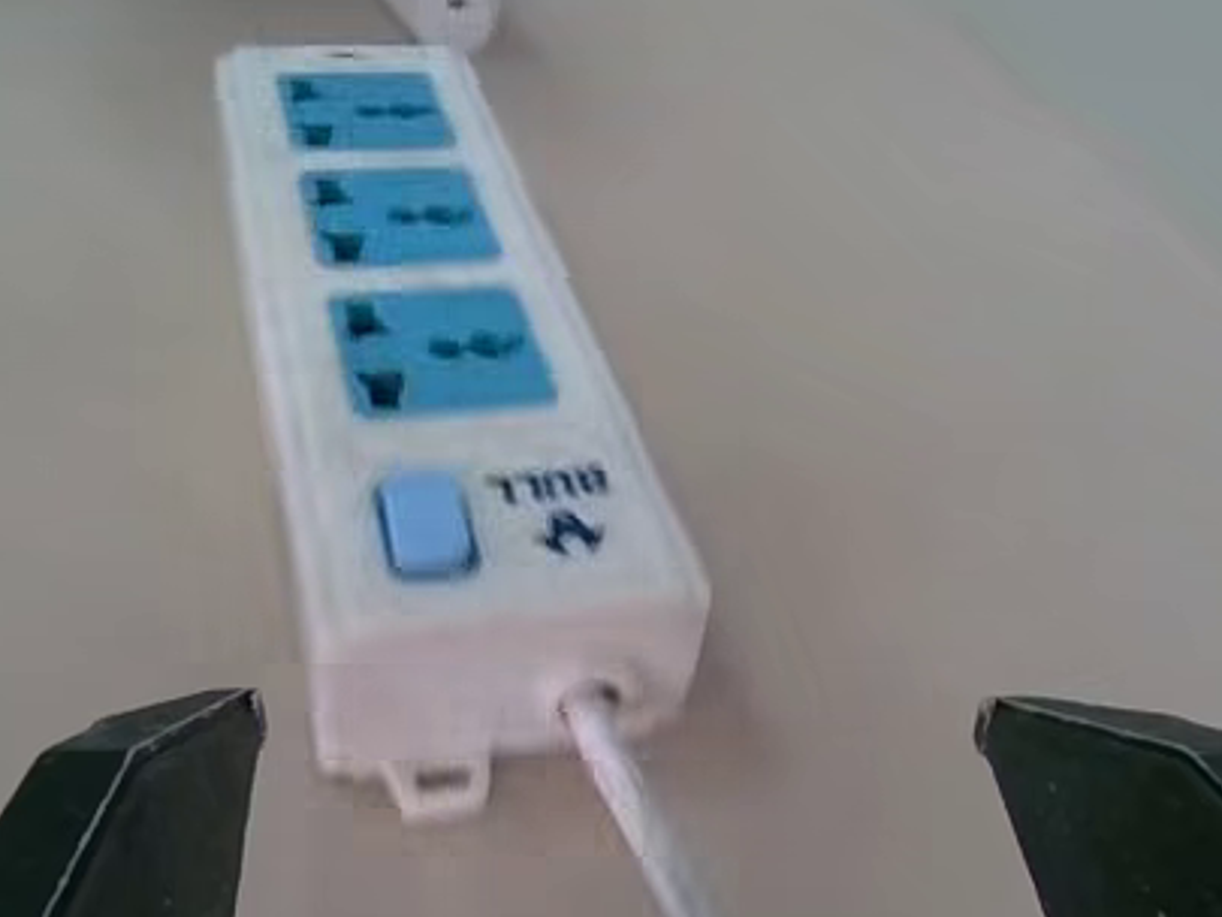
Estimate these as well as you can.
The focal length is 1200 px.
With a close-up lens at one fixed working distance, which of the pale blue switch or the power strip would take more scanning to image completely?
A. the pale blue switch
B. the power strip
B
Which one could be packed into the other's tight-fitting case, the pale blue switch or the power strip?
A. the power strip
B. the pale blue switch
B
